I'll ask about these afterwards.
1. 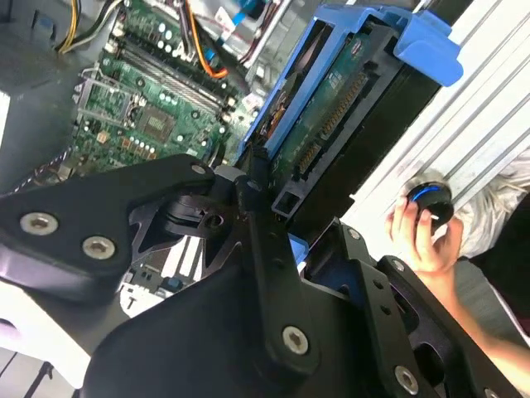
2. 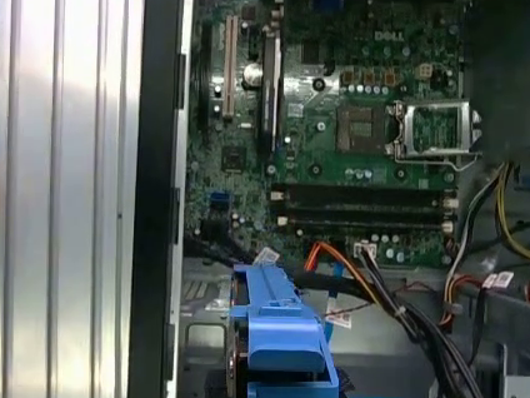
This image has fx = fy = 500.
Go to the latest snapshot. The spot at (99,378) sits 43.4 centimeters from the camera.
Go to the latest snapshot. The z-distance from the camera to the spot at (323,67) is 43.7 centimeters.
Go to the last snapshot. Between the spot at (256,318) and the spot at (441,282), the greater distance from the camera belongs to the spot at (441,282).
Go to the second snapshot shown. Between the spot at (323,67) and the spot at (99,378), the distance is 34.0 centimeters.
